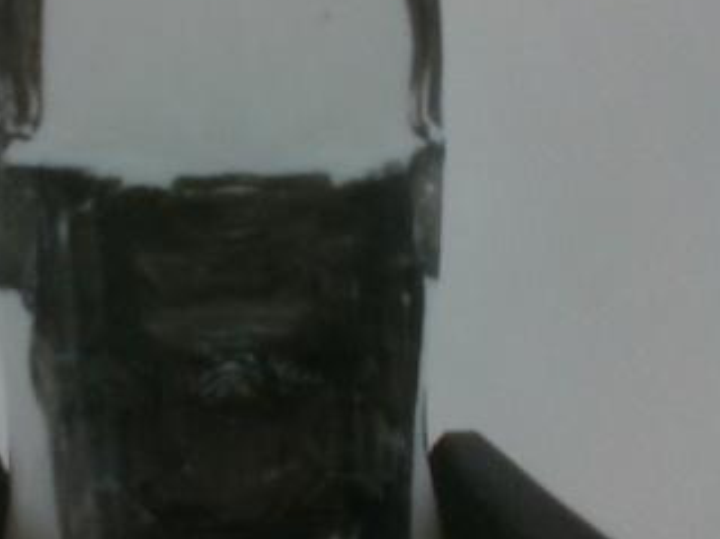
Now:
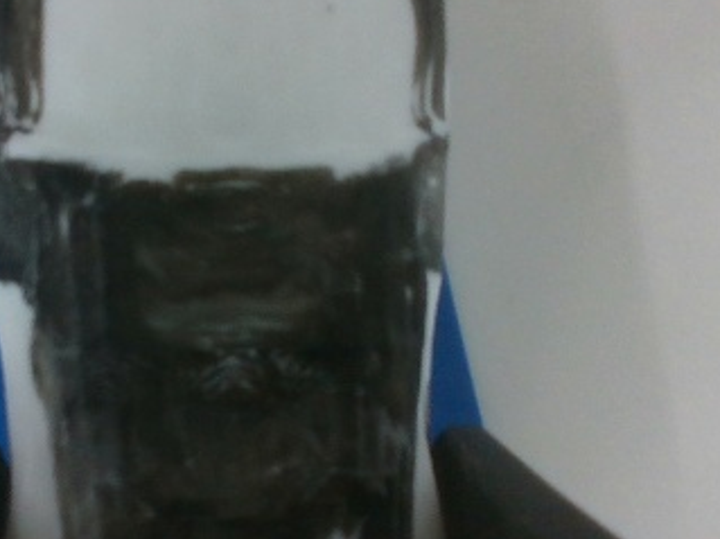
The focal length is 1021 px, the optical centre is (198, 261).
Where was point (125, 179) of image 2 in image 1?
moved
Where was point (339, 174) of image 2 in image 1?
moved
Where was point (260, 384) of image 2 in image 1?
moved
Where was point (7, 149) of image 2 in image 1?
moved
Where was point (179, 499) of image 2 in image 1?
moved
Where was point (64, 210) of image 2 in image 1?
moved
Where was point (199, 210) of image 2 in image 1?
moved
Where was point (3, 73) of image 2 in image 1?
moved
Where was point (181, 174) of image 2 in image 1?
moved
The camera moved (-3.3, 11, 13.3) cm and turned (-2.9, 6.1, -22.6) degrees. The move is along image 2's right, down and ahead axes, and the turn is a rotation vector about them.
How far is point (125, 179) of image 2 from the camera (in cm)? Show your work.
In image 1: it moved, so can't triangulate
Depth ≈ 9.1 cm
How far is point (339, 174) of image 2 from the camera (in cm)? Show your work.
In image 1: it moved, so can't triangulate
Depth ≈ 9.3 cm
